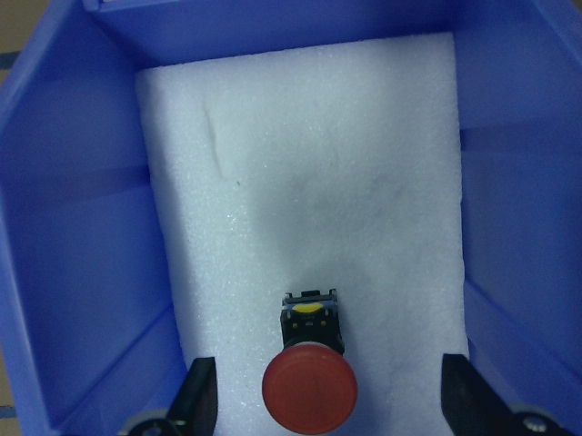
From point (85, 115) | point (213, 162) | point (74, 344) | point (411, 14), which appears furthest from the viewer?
point (213, 162)

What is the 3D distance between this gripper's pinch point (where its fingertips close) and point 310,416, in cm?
2.3

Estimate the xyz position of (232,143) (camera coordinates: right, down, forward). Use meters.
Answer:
(-0.034, -0.042, 0.232)

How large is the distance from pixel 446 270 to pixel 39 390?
0.646ft

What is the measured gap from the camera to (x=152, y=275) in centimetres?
23.1

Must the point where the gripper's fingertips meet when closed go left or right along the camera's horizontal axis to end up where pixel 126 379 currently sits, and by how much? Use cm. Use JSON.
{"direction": "left", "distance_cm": 9.0}

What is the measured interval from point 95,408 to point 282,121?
6.31 inches

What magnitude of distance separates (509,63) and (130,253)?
18.9cm

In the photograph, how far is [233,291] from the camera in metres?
0.24

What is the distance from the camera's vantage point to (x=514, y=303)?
0.588 ft

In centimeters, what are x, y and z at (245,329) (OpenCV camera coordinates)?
(-2.8, 6.4, 24.6)

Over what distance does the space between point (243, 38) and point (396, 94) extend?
0.09 m

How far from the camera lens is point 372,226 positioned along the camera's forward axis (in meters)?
0.23

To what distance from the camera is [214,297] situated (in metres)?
0.24

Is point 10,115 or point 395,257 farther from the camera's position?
point 395,257

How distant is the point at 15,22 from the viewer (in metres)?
0.26

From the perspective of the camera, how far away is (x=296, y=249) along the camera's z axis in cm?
23.7

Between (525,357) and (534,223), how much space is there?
57mm

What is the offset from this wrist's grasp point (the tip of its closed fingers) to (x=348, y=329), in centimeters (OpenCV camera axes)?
(1.9, 0.6, 8.3)

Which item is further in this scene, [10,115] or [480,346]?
[480,346]

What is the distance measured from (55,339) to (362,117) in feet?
0.57

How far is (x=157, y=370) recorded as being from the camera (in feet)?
0.74

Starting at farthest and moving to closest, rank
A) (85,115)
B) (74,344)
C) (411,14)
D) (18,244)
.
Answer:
1. (411,14)
2. (85,115)
3. (74,344)
4. (18,244)

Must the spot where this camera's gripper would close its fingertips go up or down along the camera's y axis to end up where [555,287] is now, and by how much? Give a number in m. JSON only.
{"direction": "up", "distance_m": 0.034}

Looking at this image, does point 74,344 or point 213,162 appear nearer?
point 74,344

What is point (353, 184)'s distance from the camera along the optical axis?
230 mm

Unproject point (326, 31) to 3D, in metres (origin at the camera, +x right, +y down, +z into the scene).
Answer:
(0.017, -0.097, 0.216)
